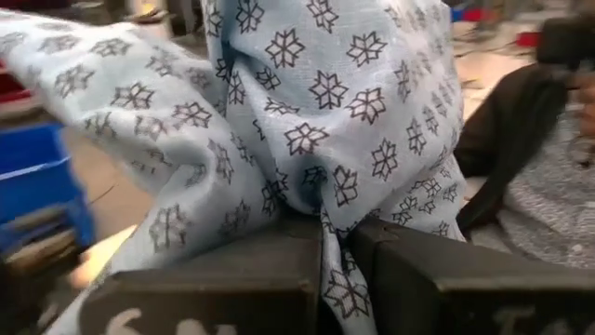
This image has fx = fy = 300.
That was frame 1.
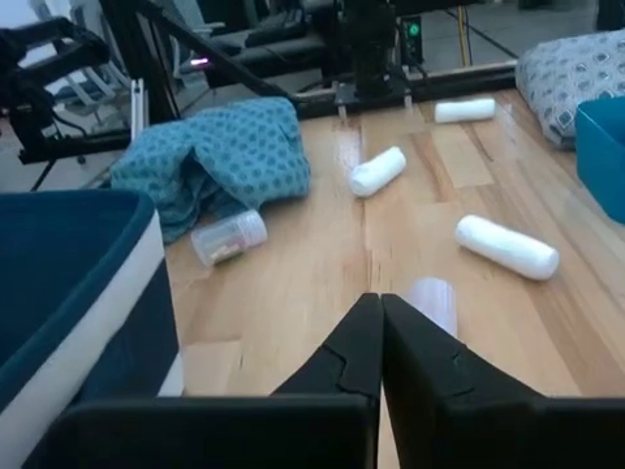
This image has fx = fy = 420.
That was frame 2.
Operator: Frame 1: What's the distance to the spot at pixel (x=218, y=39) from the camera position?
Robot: 89 mm
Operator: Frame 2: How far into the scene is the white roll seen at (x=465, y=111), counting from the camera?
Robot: 561 mm
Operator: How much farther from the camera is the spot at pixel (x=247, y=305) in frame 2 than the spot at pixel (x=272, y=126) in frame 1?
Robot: 251 mm
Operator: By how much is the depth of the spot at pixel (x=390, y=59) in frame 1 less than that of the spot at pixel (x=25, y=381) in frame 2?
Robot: 41 mm
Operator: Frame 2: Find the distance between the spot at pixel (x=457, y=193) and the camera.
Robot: 413 mm
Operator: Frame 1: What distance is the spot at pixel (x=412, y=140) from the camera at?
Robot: 96 mm
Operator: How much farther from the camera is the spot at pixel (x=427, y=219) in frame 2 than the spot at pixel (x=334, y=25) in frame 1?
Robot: 294 mm
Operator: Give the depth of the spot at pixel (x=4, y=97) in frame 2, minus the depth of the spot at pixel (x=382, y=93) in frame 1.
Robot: 645 mm
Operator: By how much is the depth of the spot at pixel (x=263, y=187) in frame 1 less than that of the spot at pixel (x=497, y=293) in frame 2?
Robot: 198 mm
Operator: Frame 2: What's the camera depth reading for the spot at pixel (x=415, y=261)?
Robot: 337 mm
